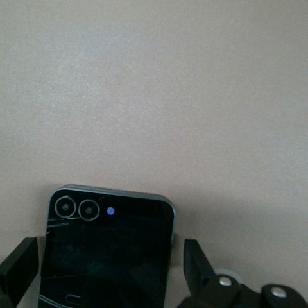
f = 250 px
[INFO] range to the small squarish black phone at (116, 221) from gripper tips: 3 cm
